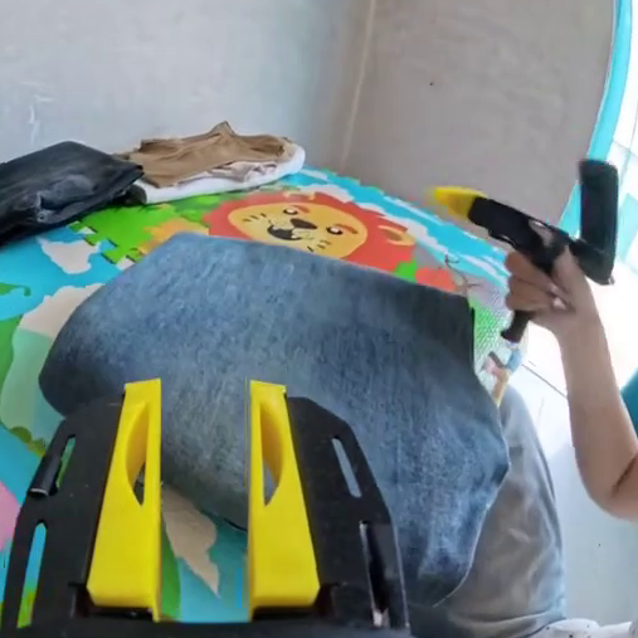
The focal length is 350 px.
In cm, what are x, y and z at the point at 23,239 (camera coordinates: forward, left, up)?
(49.7, 52.9, 17.5)

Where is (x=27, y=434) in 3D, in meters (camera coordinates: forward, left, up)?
(0.232, 0.260, -0.100)

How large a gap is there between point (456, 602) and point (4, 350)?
73.7 cm

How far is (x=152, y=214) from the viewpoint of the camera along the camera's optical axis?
2.157ft

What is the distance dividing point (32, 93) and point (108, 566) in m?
1.07

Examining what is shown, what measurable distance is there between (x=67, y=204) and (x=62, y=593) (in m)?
0.68

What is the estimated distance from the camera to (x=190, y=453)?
205 mm

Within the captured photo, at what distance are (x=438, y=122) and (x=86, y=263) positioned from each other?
72.44 inches

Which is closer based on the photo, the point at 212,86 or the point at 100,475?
the point at 100,475

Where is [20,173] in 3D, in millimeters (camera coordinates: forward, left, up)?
(576, 629, 370)

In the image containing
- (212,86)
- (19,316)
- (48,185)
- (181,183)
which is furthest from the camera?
(212,86)

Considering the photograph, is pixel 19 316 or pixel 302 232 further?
pixel 302 232

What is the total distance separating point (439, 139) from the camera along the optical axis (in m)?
1.74

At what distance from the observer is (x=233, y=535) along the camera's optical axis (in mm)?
231

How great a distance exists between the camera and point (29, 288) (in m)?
0.40

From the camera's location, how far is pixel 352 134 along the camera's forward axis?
1.97 meters

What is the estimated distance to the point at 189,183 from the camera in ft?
2.46

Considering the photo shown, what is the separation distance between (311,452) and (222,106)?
139.6 cm

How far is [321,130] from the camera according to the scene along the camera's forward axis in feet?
5.75

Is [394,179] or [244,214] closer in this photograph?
[244,214]

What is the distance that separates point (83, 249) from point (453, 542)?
2.082 ft

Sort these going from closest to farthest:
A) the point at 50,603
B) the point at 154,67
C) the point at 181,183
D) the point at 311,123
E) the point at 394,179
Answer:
the point at 50,603
the point at 181,183
the point at 154,67
the point at 311,123
the point at 394,179

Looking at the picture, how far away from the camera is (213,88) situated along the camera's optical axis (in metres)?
1.10
